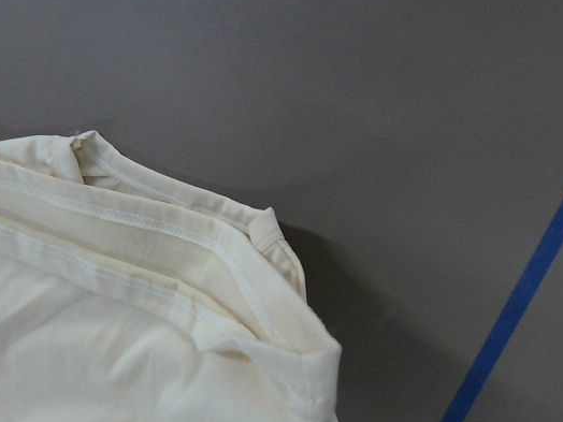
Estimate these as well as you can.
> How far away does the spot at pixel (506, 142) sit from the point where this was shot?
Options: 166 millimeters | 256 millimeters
256 millimeters
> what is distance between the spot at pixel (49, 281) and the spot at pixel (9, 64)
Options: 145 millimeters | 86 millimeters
145 millimeters
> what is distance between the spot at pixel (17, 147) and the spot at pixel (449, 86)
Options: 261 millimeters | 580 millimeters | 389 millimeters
261 millimeters
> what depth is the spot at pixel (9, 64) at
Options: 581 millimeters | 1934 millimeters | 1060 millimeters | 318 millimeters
318 millimeters
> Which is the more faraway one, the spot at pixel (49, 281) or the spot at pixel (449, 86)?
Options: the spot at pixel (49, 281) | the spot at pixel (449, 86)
the spot at pixel (49, 281)
